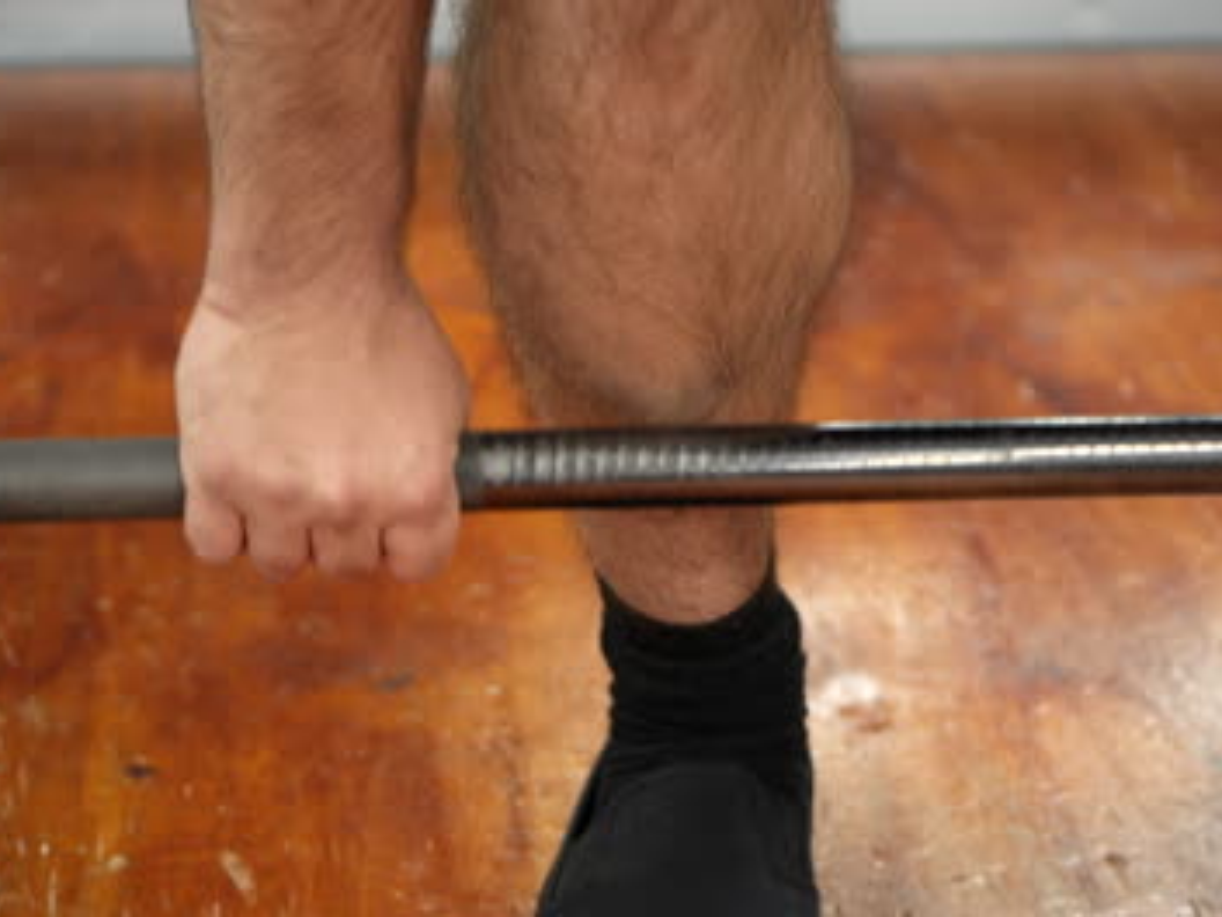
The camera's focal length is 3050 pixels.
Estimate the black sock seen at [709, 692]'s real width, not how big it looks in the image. approx. 0.09 m
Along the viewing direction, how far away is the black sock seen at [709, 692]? approx. 1.31 m
